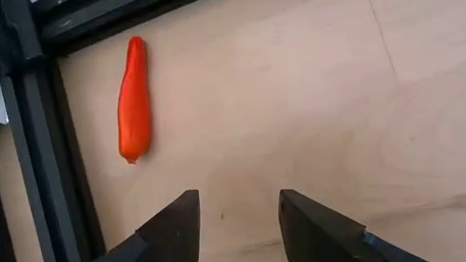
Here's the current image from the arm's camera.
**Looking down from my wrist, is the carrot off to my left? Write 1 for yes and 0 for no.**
1

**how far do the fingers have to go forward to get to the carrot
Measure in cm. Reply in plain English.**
Approximately 4.7 cm.

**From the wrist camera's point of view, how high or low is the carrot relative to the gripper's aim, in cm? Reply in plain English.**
Looks like 2.1 cm up.

